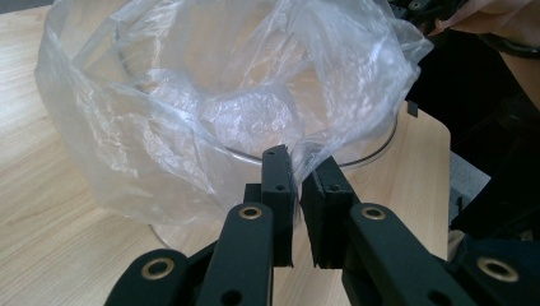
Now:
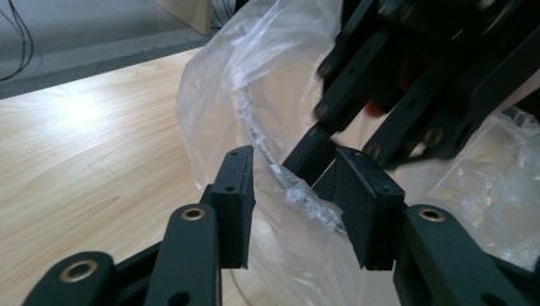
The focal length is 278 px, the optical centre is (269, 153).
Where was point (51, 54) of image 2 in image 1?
out of view
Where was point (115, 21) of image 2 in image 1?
out of view
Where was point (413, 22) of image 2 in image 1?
moved
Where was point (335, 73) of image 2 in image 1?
moved
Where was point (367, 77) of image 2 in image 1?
moved
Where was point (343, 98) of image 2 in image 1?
moved
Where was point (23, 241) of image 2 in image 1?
out of view
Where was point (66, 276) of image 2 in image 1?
on the gripper
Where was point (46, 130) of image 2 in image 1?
out of view
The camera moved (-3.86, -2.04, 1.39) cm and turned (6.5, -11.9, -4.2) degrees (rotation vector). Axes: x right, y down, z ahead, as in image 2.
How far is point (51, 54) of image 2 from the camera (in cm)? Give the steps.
In image 1: out of view, so can't triangulate
Depth ≈ 139.4 cm
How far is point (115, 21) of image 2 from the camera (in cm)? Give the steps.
In image 1: out of view, so can't triangulate
Depth ≈ 175.5 cm
